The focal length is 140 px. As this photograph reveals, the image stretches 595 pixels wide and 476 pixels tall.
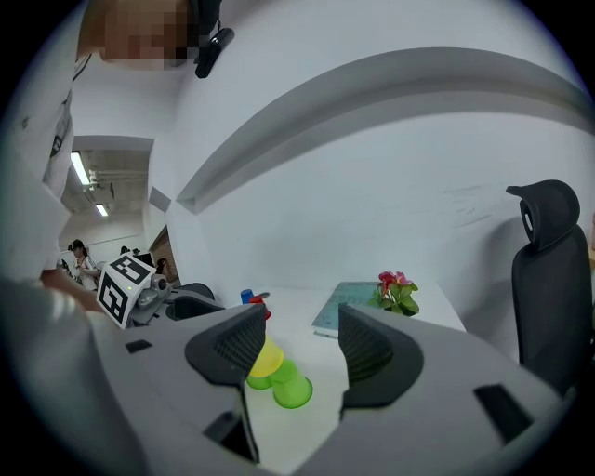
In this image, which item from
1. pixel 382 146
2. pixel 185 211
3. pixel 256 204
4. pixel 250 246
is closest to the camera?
pixel 382 146

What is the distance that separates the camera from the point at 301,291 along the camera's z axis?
23.64 inches

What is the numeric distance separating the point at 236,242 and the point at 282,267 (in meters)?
0.353

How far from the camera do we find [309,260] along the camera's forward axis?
58.8cm

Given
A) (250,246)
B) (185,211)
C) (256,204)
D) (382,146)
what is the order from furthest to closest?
(185,211) > (250,246) > (256,204) > (382,146)

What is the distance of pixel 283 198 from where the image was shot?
598 mm

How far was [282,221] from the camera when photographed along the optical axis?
62.0 cm

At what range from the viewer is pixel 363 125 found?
0.392 metres

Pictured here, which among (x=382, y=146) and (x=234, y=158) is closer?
(x=382, y=146)

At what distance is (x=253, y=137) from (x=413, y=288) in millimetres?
772

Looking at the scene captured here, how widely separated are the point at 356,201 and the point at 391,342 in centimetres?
47.2

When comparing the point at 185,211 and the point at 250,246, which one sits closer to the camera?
the point at 250,246

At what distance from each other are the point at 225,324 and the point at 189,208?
1368mm

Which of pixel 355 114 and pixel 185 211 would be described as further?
pixel 185 211

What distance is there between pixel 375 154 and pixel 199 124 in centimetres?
98.2

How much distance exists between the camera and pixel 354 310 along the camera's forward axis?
0.077 m

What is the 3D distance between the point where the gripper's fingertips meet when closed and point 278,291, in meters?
0.596

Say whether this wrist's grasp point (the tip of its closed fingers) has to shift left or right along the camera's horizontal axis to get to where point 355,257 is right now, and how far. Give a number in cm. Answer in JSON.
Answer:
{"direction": "right", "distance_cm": 20.6}

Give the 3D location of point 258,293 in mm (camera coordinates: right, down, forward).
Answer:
(-215, 292, 673)

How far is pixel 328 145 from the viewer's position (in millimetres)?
465

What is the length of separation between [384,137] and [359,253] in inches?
16.25

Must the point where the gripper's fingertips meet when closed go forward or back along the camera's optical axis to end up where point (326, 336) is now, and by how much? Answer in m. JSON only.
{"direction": "forward", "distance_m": 0.206}

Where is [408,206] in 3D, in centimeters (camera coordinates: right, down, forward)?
(34.2, -9.4, 37.9)

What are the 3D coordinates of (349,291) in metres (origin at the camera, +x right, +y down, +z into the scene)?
(0.165, 0.190, 0.451)

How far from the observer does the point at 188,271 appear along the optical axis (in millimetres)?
971

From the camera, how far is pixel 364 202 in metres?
0.445

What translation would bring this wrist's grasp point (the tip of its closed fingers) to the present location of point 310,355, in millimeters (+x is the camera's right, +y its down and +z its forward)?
(27, 220, 158)
